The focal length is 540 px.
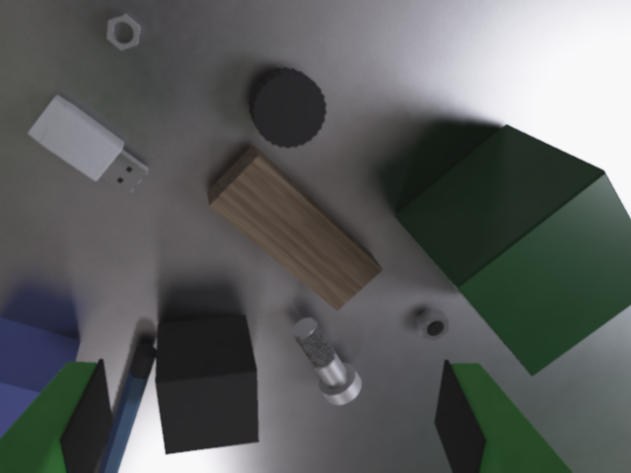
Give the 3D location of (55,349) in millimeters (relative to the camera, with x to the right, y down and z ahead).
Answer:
(-104, 45, 210)

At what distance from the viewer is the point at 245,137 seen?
20.0cm

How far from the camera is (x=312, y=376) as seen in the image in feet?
0.852

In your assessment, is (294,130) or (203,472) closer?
(294,130)

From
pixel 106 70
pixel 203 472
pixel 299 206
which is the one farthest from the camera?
pixel 203 472

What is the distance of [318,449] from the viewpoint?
0.283 m

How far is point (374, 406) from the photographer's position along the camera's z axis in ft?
0.911

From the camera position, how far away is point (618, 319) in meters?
0.289

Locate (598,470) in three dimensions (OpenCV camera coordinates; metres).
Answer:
(0.176, 0.146, 0.346)

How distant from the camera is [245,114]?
196 millimetres

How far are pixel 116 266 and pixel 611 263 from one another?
0.596 ft

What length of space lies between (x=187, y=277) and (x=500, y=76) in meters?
0.147

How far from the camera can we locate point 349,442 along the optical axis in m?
0.286

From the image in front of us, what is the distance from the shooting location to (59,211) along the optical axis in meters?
0.196

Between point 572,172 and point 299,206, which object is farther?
point 299,206

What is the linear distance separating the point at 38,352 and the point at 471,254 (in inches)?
6.53
